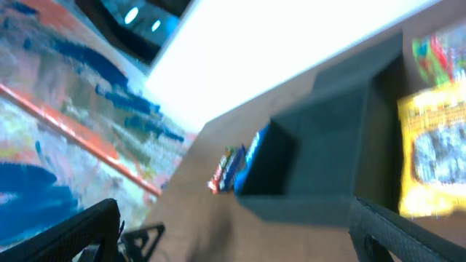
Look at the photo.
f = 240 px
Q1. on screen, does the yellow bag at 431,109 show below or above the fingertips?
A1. above

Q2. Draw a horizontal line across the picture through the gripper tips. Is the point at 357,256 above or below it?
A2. below

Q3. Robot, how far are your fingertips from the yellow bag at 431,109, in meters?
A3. 0.315 m

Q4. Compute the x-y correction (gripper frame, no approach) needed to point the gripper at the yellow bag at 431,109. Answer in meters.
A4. right 0.242 m and down 0.024 m

